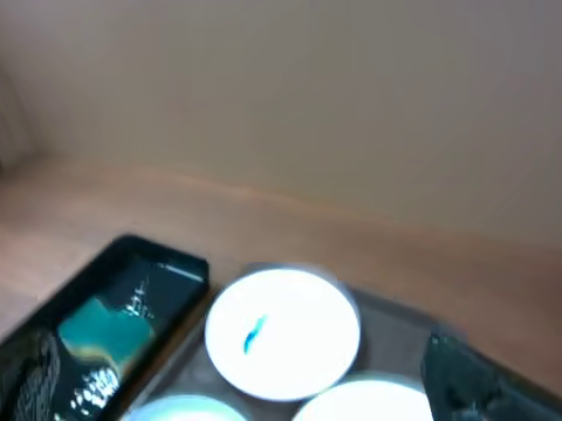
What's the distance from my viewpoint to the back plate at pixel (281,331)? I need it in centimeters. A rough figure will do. 48
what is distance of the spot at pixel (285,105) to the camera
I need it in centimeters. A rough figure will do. 61
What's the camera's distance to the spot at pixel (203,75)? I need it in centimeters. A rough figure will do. 63
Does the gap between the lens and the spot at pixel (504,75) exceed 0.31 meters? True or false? True.
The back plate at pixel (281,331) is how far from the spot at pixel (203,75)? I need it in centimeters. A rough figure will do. 43
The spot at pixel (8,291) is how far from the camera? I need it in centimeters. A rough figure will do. 55
